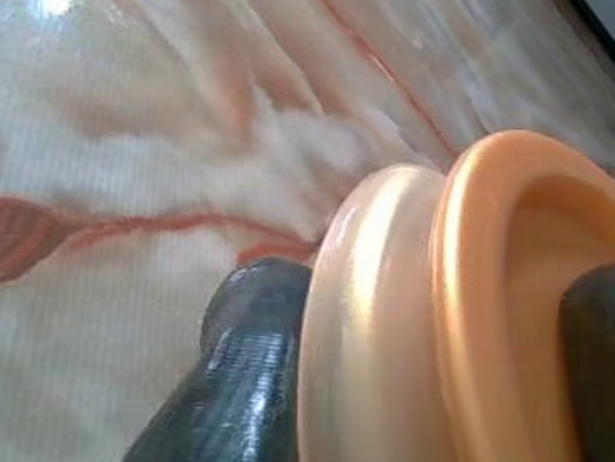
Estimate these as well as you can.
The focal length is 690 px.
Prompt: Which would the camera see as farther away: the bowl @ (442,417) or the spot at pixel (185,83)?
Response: The spot at pixel (185,83) is further.

